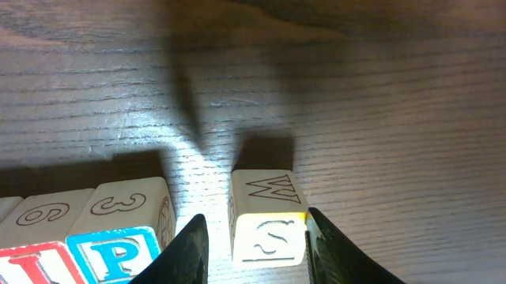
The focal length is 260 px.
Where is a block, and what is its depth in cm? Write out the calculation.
Position in the image: (122, 231)
Edges: (66, 239), (174, 225)
Span in pixels = √((174 − 66)² + (239 − 225)²) = 109 px
True span ≈ 4.1 cm
Depth = focal length × true span ÷ span in pixels = 260 × 4.1 ÷ 109 = 9.8 cm
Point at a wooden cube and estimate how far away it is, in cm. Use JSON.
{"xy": [35, 259], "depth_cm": 8.9}
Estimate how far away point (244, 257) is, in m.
0.10
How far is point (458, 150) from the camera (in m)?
0.13
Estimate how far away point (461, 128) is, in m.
0.13
